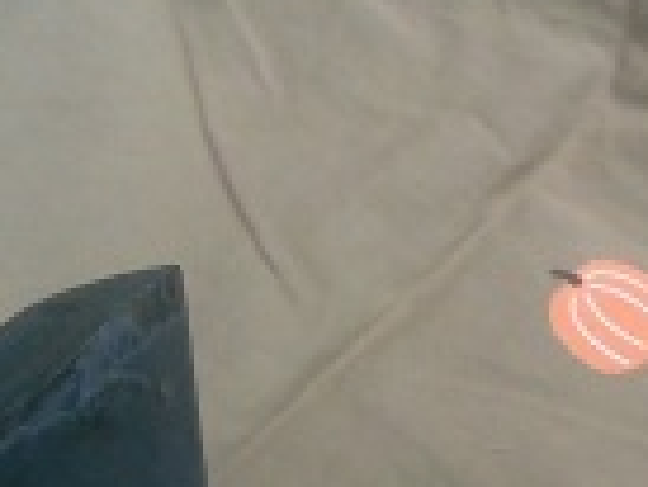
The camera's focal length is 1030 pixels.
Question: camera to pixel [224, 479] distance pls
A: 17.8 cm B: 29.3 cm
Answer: A: 17.8 cm

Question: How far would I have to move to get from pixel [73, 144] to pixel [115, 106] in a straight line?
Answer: 1.3 cm

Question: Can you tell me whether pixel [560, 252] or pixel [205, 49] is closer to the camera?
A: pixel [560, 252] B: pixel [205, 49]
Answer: A: pixel [560, 252]

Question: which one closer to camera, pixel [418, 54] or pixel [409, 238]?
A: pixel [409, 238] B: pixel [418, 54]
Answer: A: pixel [409, 238]

